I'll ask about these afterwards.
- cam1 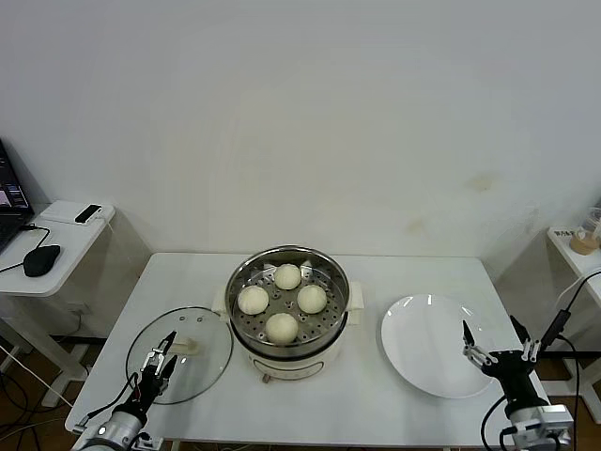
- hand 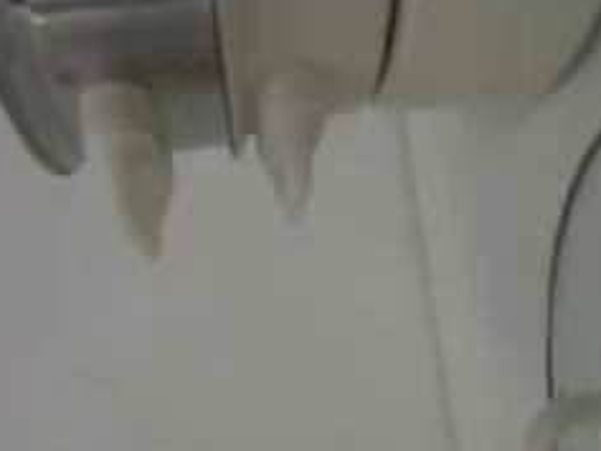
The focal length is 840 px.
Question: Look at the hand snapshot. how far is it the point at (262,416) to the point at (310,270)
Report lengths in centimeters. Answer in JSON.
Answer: {"value_cm": 11.8}

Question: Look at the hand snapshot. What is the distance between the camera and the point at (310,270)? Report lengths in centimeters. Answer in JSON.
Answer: {"value_cm": 64.8}

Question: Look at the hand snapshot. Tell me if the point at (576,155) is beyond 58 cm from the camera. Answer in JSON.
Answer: {"value": false}

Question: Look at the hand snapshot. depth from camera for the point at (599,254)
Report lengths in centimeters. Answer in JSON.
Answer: {"value_cm": 35.1}

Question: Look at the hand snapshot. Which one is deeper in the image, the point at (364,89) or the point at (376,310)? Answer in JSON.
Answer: {"value": "point at (376,310)"}

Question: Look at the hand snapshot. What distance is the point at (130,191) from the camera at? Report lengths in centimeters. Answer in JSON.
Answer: {"value_cm": 28.5}

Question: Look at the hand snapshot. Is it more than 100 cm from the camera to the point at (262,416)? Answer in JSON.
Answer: {"value": false}

